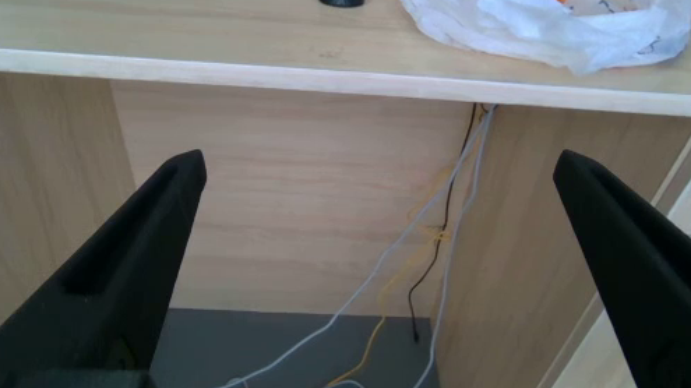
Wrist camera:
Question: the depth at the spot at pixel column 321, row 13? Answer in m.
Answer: The z-distance from the camera to the spot at pixel column 321, row 13 is 0.47 m.

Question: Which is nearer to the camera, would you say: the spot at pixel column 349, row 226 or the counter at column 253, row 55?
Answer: Looking at the spot at pixel column 349, row 226 and the counter at column 253, row 55, the camera sits closer to the counter at column 253, row 55.

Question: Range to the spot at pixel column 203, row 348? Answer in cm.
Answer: In this image, the depth of the spot at pixel column 203, row 348 is roughly 119 cm.

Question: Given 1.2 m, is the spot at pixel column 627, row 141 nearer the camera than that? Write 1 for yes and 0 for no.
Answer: 1

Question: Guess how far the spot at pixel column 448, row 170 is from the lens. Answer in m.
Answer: The distance between the lens and the spot at pixel column 448, row 170 is 0.97 m.

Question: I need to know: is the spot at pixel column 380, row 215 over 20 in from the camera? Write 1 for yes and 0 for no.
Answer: 1

